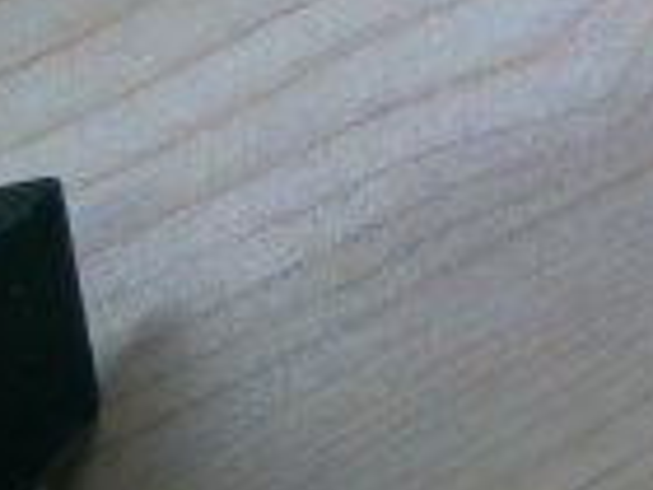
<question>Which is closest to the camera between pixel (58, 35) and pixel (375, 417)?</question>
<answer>pixel (375, 417)</answer>
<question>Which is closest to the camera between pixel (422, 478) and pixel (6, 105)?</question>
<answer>pixel (422, 478)</answer>
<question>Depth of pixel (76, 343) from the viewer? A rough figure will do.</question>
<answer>9 cm</answer>
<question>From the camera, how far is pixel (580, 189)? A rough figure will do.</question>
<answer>10 cm</answer>
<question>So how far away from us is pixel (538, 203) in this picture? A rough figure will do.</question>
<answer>10 cm</answer>
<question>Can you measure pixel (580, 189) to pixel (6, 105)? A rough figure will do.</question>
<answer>6 cm</answer>
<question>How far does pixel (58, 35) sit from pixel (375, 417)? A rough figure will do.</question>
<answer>6 cm</answer>
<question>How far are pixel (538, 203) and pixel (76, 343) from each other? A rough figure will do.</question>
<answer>5 cm</answer>
